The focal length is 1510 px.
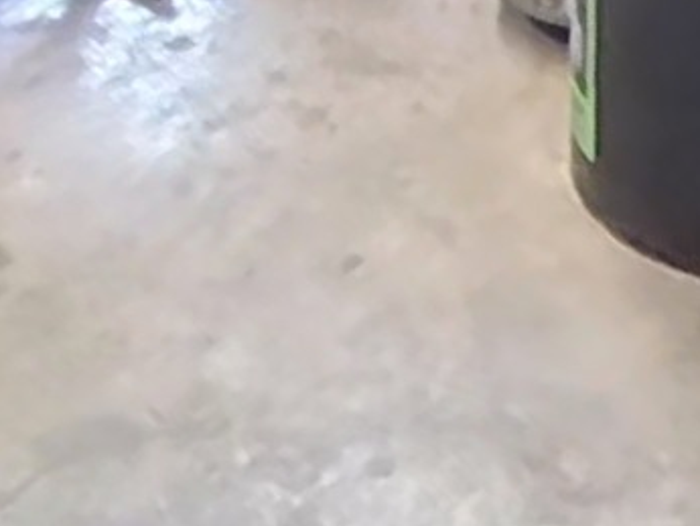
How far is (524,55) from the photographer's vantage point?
115.4 cm

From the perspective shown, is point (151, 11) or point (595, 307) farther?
point (151, 11)

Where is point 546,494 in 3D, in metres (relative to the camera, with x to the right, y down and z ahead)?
(0.100, 0.117, 0.778)

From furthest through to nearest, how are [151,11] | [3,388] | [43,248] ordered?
[151,11] → [43,248] → [3,388]

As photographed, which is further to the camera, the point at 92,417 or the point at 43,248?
the point at 43,248

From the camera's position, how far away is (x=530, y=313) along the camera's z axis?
0.903m

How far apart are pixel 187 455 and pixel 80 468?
0.056 meters

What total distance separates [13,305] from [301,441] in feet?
0.726

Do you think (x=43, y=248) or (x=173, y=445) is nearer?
(x=173, y=445)

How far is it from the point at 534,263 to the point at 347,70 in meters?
0.280

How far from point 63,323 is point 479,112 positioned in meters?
0.363

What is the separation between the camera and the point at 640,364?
2.808 ft

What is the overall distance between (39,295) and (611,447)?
1.177 feet

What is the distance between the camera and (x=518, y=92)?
1112mm

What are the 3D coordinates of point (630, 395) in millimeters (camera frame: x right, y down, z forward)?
(154, 72, 835)

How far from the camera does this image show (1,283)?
0.944 metres

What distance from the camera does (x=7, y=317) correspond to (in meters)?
0.923

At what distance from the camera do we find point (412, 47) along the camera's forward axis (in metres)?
1.184

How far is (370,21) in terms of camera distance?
121.3 centimetres

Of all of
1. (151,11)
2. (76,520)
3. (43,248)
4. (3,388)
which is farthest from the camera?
(151,11)

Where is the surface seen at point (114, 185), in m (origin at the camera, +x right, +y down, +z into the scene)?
(-0.160, -0.053, 1.034)

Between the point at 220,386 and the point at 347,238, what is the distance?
0.163 meters

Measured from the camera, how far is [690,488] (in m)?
0.779
